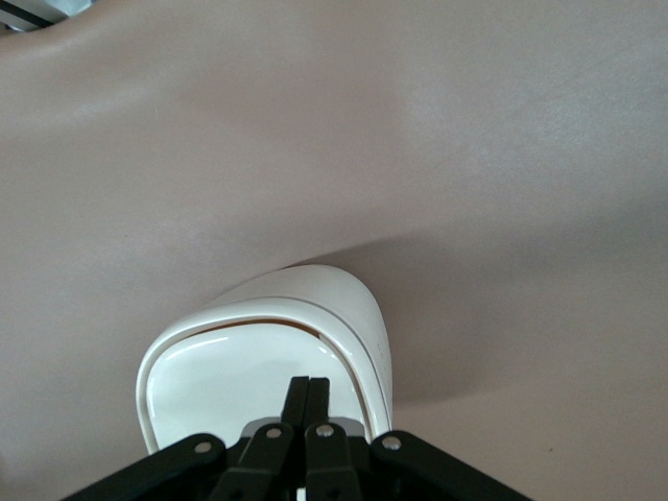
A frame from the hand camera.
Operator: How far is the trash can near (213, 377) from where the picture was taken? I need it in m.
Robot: 0.199 meters.
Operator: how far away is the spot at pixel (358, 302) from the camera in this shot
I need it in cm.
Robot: 26.1 centimeters.
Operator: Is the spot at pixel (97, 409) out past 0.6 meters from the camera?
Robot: Nope.
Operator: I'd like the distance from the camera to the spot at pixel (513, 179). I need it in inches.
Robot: 11.5 inches.
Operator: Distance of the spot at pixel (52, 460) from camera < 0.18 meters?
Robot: Nope.
